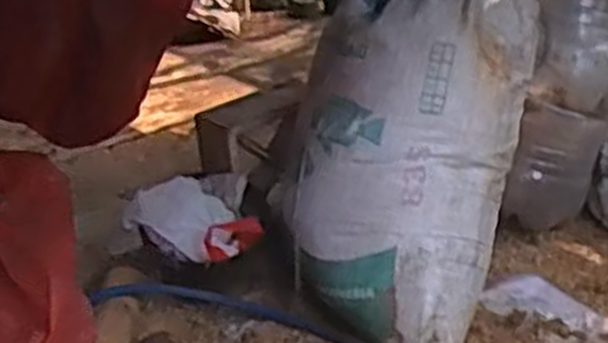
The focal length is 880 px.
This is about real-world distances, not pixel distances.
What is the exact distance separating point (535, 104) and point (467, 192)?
27.5cm

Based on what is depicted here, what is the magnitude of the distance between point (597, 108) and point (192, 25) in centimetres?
149.4

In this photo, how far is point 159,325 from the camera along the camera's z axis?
142.2 cm

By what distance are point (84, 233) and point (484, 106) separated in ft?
2.620

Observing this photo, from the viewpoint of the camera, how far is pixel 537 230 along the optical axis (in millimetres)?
1634

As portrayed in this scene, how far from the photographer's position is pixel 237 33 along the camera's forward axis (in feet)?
9.119

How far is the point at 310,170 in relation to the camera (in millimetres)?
1375

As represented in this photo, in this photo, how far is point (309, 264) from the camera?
1384 millimetres

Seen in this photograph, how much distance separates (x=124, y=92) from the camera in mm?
1412

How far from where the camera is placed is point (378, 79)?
4.251ft

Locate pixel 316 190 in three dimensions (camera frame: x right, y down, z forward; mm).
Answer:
(20, 29, 1364)

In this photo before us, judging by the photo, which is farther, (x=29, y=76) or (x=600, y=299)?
(x=600, y=299)

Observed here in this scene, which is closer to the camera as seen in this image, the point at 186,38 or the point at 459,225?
the point at 459,225

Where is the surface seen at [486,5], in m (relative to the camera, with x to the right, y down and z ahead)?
(0.274, -0.249, 1.299)

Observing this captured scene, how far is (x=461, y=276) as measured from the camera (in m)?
1.334

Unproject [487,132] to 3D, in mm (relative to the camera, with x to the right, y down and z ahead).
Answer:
(280, -59, 1333)

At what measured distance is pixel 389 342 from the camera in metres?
1.299

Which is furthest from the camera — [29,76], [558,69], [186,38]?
[186,38]

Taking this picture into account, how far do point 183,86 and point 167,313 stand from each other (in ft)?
3.406

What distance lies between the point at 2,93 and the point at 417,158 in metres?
0.595

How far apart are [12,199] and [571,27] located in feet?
3.093

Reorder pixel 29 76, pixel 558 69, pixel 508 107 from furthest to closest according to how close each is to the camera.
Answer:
pixel 558 69 > pixel 508 107 > pixel 29 76

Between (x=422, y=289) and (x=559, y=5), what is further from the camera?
(x=559, y=5)
